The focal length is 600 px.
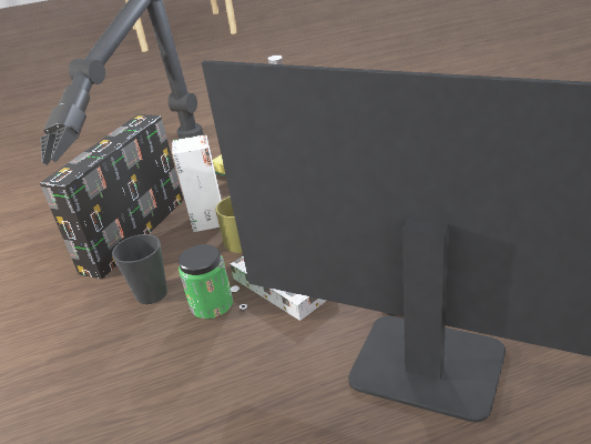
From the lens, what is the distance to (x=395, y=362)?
93.3cm

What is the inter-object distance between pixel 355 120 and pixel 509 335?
0.37 meters

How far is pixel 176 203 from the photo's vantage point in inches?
56.48

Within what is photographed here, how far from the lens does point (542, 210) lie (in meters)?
0.69

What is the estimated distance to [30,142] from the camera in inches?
73.25

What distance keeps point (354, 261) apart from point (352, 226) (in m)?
0.06

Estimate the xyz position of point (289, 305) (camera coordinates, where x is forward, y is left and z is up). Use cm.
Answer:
(105.6, 1.0, -14.9)

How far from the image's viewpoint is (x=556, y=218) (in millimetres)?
693

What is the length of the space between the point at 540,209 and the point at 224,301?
1.934 feet

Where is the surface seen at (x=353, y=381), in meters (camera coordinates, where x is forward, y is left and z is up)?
(0.912, -0.089, -0.246)

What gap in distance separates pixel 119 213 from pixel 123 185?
58 millimetres

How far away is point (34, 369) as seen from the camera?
103.9cm

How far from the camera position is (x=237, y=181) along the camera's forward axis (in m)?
0.88

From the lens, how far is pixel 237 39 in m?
2.52

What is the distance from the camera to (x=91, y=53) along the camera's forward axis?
1426mm

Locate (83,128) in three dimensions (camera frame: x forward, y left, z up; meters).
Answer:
(1.908, 0.659, 0.291)

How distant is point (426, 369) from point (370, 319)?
168mm

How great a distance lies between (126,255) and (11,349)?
25.7cm
